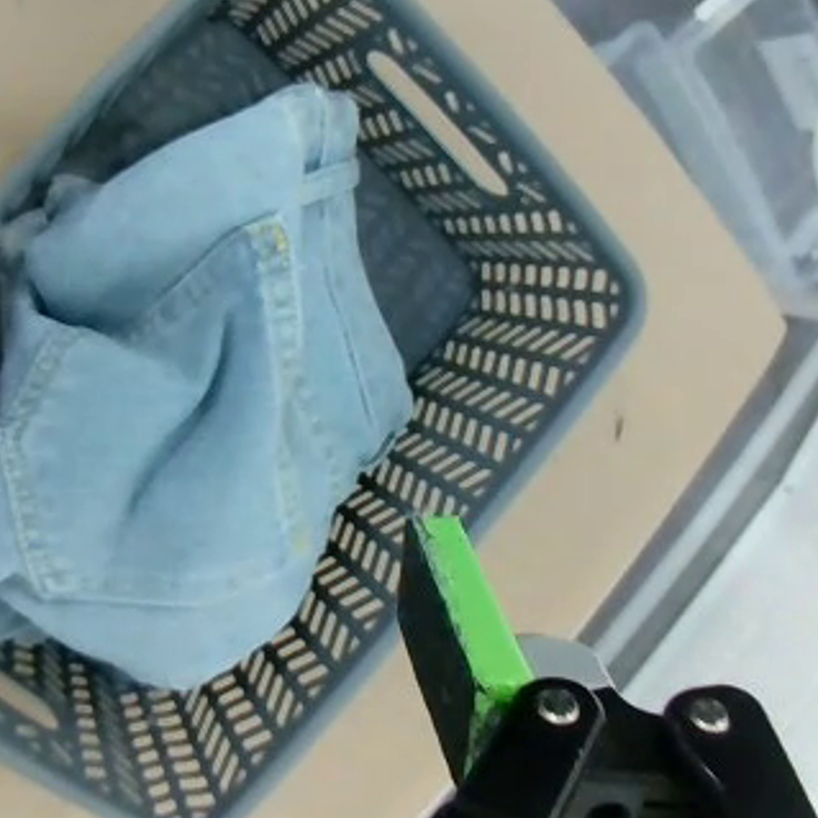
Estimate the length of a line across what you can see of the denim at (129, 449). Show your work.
Physical size ≈ 26.3 cm
Edge pixels: (10, 637), (350, 103)
Apparent size = √((350 - 10)² + (637 - 103)²) = 633 px
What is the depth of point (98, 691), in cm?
40.6
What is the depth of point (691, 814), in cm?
8.7
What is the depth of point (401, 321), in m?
0.462
